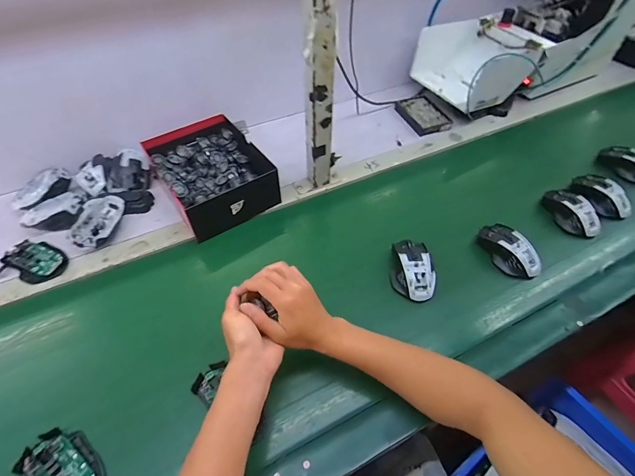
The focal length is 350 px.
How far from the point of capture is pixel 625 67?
1.079m

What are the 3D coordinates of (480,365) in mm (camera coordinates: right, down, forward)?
(244, 191, 525)

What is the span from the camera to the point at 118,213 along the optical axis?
67.8 cm

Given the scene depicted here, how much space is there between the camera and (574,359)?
1080 millimetres

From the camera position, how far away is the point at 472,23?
937mm

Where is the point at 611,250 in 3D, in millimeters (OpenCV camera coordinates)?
(534, 23, 639)

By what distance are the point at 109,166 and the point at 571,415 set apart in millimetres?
1141

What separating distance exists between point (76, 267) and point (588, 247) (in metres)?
0.928

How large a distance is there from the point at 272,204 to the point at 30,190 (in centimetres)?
48.7

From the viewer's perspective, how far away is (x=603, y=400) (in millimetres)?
1071

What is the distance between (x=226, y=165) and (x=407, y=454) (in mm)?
646

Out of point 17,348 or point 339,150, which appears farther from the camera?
point 339,150

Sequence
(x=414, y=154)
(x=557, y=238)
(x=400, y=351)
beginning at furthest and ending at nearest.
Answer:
1. (x=414, y=154)
2. (x=557, y=238)
3. (x=400, y=351)

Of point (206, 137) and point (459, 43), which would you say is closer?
point (206, 137)

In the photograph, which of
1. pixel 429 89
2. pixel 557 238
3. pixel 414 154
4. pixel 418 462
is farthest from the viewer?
pixel 429 89

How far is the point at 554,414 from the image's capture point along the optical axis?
2.673ft

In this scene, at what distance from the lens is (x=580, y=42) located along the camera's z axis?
83.1 cm

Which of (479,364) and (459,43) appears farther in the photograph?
(459,43)

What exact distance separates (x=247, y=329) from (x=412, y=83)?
0.840m

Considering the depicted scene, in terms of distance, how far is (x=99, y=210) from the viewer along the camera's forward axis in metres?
0.677

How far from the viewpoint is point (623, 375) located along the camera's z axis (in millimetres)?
1007

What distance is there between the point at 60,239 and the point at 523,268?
81.8 centimetres

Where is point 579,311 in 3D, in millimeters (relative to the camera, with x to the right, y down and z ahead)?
(416, 117, 559)
